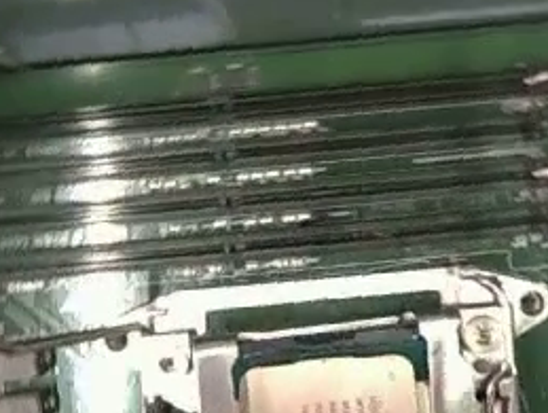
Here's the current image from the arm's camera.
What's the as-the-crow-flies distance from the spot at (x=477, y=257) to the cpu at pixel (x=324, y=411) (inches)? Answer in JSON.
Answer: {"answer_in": 1.9}
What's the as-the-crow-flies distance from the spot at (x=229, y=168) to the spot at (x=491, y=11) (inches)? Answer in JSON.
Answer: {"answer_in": 2.7}
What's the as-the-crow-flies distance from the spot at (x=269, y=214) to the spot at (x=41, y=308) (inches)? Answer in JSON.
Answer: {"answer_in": 2.2}
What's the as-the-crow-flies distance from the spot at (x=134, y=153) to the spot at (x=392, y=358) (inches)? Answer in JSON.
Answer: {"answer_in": 2.9}
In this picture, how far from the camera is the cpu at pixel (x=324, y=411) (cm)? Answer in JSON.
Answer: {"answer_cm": 18.4}
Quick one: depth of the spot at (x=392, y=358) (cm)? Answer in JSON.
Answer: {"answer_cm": 18.3}
